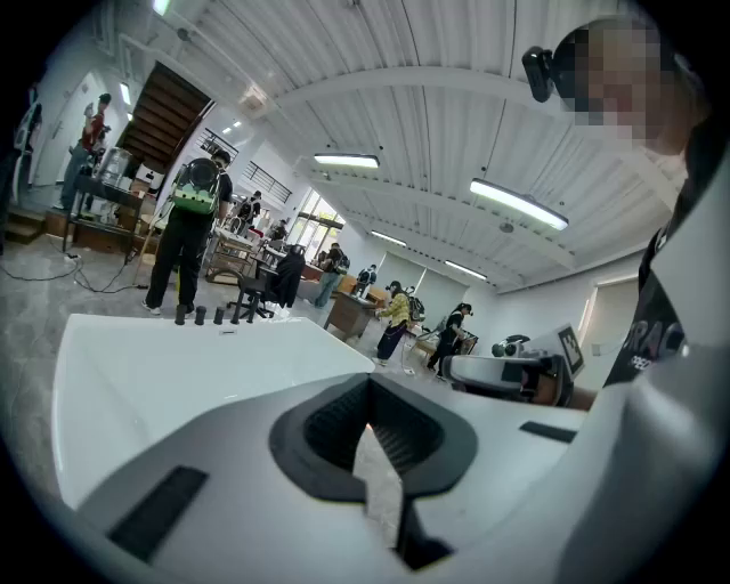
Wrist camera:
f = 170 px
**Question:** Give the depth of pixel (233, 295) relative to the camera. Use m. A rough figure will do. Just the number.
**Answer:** 2.1

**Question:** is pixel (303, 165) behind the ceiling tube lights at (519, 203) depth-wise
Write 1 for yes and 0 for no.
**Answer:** 1

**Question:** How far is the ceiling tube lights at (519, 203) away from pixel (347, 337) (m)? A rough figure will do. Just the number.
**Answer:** 2.8

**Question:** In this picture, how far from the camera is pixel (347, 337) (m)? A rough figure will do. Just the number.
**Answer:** 2.7

